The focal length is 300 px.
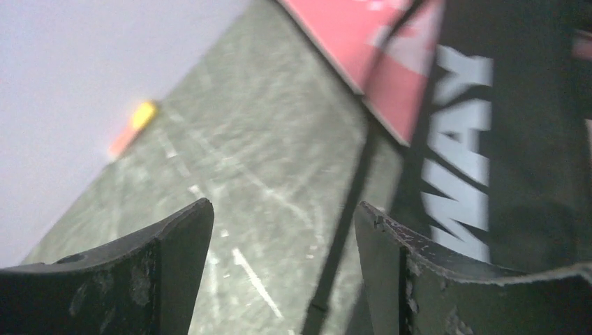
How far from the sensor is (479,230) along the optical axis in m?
0.174

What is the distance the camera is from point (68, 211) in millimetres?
514

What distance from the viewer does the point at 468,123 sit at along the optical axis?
185 mm

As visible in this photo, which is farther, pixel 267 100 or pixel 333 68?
pixel 267 100

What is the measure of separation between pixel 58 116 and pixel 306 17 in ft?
1.183

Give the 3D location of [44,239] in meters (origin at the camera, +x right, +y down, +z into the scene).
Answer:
(-0.440, 0.123, 0.522)

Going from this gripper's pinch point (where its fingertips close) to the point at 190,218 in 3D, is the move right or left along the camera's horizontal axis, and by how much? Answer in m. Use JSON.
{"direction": "left", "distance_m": 0.035}

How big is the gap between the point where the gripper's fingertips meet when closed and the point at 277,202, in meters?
0.215

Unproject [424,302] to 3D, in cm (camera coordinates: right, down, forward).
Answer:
(3.0, 3.1, 7.0)

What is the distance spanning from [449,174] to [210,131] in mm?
326

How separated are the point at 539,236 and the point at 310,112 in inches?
10.63

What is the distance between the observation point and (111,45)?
0.388 metres

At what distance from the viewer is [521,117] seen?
0.510 ft

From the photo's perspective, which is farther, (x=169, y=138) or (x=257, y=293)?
(x=169, y=138)

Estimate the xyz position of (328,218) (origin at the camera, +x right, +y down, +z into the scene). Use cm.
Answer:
(3.7, 5.4, 33.4)

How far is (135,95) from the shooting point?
1.495 feet

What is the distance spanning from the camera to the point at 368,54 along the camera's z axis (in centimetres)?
32.7

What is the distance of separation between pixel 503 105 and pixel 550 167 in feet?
0.137

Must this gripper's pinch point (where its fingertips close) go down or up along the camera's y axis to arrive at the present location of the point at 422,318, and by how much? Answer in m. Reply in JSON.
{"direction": "down", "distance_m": 0.018}

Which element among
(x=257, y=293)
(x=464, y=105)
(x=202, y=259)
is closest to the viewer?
(x=202, y=259)

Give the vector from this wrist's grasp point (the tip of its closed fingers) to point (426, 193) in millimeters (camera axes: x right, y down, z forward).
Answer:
(102, 0, 69)

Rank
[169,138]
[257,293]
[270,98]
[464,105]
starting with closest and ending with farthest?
1. [464,105]
2. [257,293]
3. [270,98]
4. [169,138]

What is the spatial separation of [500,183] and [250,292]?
28.3 cm

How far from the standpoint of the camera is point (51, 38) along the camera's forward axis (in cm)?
34.5

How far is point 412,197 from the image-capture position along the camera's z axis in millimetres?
234

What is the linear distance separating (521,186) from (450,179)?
45 mm

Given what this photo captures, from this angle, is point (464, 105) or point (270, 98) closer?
point (464, 105)
